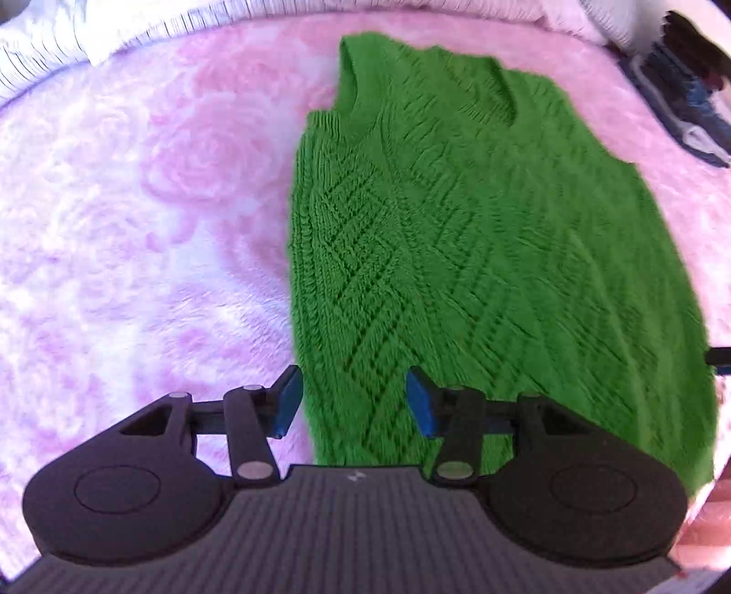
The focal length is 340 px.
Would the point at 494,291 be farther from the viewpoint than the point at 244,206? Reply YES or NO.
NO
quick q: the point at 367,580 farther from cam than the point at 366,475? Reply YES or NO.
NO
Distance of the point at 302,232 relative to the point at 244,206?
Approximately 73 millimeters
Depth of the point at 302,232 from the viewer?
Approximately 203 millimeters
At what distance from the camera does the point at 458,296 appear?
Approximately 195 millimeters
